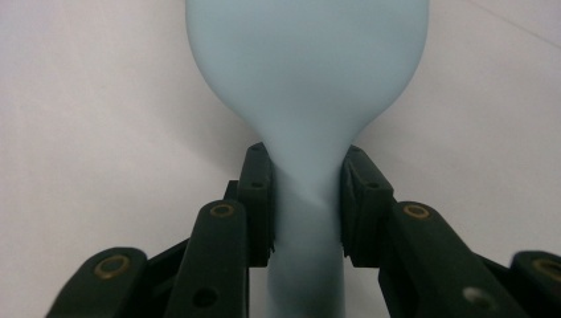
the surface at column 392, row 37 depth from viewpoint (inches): 3.2
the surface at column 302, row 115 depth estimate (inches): 3.5
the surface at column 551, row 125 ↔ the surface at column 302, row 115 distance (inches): 4.8
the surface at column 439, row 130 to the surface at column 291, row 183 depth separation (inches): 1.4
